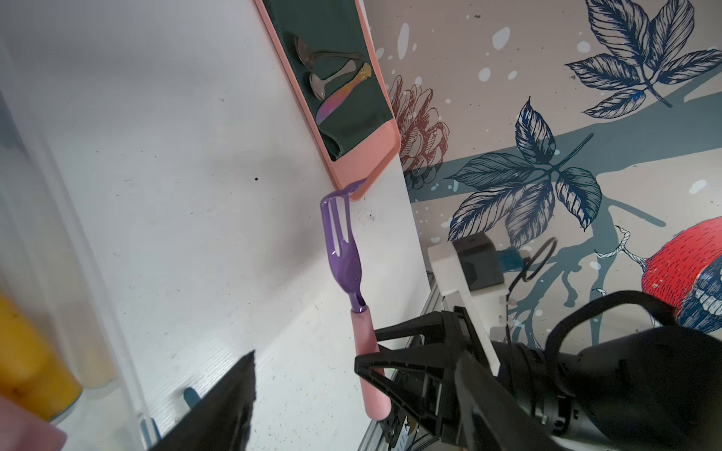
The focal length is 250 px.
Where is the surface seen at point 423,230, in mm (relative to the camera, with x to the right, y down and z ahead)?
(194, 29, 741)

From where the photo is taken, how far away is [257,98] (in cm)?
30.1

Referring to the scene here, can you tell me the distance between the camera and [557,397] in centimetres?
18.3

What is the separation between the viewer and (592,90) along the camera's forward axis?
457 millimetres

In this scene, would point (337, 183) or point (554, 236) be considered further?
point (554, 236)

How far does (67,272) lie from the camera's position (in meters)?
0.168

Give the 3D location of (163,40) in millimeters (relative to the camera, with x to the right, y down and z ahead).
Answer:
(-173, -152, 226)

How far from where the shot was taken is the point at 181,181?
0.747 ft

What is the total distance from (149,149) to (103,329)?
0.432ft

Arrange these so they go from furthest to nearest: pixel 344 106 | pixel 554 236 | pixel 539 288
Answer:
pixel 539 288 > pixel 554 236 > pixel 344 106

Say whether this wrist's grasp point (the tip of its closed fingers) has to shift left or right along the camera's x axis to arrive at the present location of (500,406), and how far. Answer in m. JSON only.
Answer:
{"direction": "right", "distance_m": 0.039}

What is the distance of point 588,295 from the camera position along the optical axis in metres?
0.582

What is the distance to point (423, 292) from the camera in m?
0.649

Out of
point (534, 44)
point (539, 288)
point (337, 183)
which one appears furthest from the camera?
point (539, 288)

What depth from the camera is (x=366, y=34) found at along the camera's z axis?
50.0cm

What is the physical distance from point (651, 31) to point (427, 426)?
0.630 meters

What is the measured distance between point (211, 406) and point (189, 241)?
196 millimetres

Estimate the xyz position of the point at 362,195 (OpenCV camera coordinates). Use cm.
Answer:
(1.0, -4.0, 43.6)

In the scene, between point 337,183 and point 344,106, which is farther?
point 344,106

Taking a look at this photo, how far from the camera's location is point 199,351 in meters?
0.227

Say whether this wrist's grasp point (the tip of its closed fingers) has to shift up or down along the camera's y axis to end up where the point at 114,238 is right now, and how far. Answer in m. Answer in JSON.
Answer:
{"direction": "up", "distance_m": 0.038}

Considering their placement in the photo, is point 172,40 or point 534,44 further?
point 534,44

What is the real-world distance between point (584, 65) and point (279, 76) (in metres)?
0.528

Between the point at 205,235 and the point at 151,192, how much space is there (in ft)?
0.175

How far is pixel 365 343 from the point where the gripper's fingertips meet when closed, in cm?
14.6

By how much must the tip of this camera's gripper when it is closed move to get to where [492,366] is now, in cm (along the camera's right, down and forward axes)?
(9.7, 4.7, 8.5)

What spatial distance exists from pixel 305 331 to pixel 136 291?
7.37 inches
